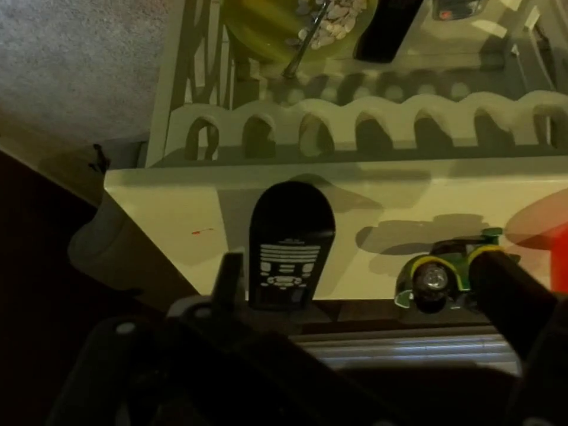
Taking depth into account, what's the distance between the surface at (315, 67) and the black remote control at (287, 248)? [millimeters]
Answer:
About 414 millimeters.
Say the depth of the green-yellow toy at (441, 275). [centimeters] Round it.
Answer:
Looks like 30 centimeters.
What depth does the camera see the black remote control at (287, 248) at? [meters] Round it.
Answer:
0.27 meters, roughly.
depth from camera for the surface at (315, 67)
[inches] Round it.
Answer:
That's 24 inches.
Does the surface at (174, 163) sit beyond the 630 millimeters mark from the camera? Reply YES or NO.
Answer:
NO
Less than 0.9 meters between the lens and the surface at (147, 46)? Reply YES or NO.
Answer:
NO
